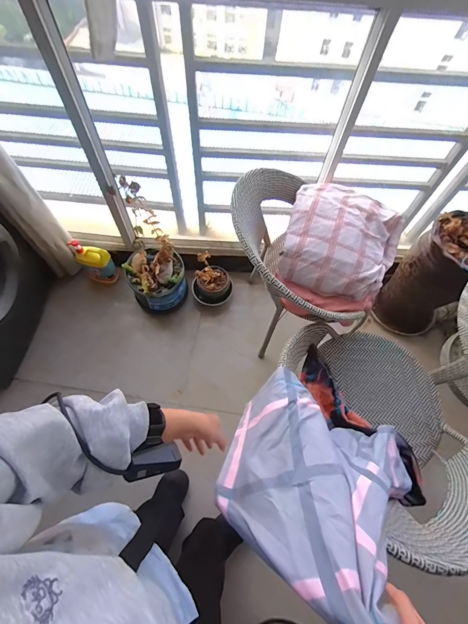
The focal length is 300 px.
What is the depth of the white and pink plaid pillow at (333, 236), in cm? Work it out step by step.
Opposite edges: (353, 189), (323, 297)
True size ≈ 35.2 cm
Apparent size = √((353 - 323)² + (297 - 189)²) = 112 px
Distance = focal length · true size / apparent size = 300 · 35.2 / 112 = 94.3 cm
